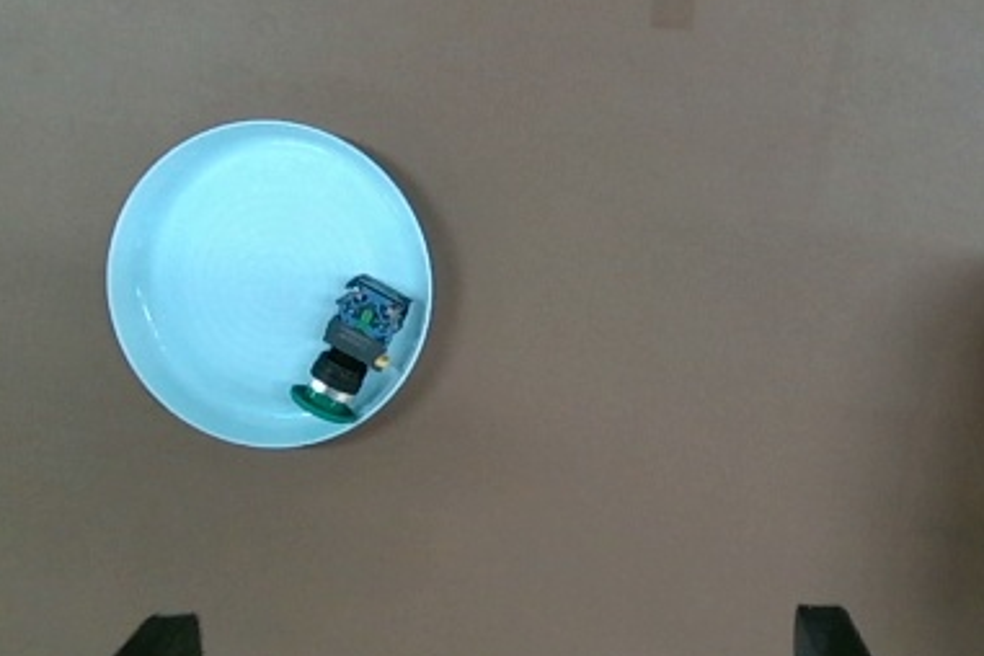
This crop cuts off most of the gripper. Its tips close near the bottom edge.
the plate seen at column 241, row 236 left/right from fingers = left: 178 mm
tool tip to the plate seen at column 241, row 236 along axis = 412 mm
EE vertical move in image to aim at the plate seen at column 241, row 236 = up
